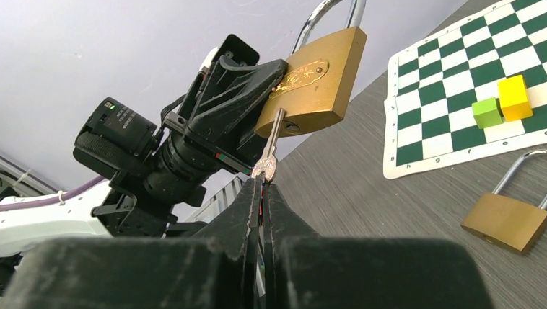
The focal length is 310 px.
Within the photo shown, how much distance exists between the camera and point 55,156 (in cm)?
63.6

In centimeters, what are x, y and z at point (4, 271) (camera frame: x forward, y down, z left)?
(38.5, 14.9, 34.0)

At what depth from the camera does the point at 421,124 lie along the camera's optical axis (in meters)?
0.462

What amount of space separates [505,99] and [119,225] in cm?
46.0

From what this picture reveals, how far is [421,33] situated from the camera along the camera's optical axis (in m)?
0.689

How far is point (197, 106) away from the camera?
23.4cm

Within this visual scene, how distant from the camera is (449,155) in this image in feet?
1.298

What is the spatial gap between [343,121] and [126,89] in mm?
432

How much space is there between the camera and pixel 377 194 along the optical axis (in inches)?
17.06

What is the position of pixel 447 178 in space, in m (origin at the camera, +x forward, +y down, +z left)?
(0.379, 0.029, -0.210)

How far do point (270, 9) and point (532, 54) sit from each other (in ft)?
1.387

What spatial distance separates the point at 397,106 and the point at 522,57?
0.172 metres

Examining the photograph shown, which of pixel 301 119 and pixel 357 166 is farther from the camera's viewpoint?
pixel 357 166

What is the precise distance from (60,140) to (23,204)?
306mm

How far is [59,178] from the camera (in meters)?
0.658

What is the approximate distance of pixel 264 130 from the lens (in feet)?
0.616

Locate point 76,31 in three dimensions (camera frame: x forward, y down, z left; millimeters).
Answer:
(548, -222, 353)

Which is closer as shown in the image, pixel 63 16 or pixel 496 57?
pixel 496 57

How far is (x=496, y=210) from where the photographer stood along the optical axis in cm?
30.4

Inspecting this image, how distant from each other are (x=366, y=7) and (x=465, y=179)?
43.2cm

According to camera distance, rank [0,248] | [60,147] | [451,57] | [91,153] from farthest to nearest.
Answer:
[60,147], [451,57], [0,248], [91,153]

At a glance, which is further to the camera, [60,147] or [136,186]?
[60,147]

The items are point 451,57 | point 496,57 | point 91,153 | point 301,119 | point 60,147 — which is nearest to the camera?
point 301,119
